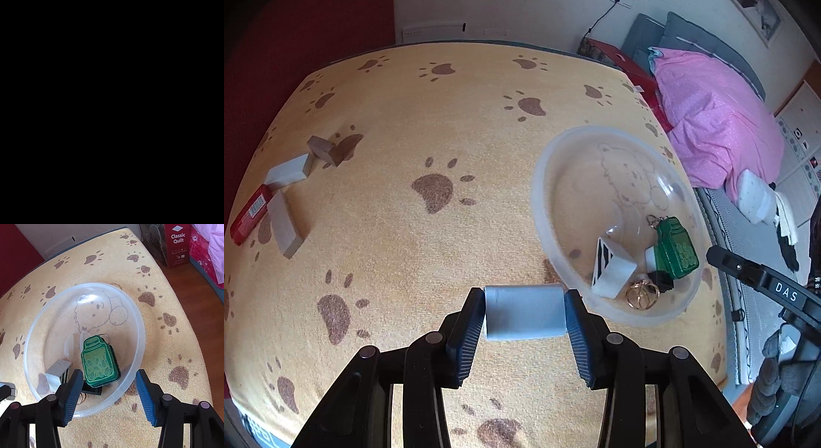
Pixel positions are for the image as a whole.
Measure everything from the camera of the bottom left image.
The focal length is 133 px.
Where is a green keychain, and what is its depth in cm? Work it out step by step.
Pixel: (100, 360)
Edge pixels: (82, 366), (115, 355)
Span in the image = √((115 - 82)² + (366 - 355)²) = 35 px
Real span ≈ 4.3 cm
Depth = focal length × real span / span in the image = 133 × 4.3 / 35 = 16.3 cm
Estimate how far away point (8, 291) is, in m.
0.495
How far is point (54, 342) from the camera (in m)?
0.247
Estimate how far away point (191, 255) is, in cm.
90.7
